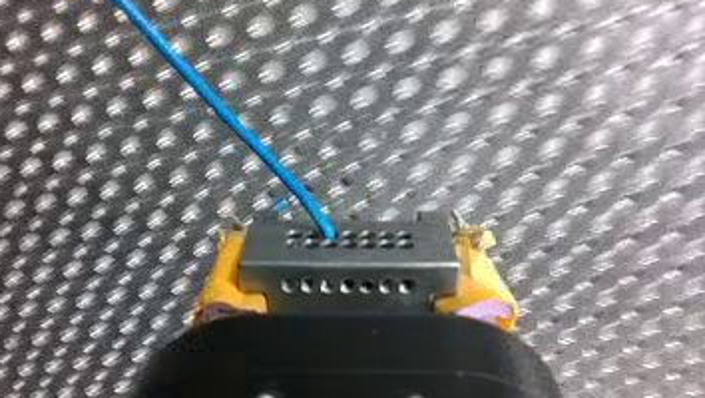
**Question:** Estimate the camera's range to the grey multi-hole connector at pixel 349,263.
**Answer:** 0.113 m

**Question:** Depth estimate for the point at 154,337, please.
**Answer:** 0.344 m

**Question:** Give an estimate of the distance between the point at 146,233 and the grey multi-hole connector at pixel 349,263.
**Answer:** 0.234 m

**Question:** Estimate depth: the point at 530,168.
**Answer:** 0.278 m

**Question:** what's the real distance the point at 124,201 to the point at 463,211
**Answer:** 0.176 m

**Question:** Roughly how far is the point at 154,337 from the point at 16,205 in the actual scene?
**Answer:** 0.104 m

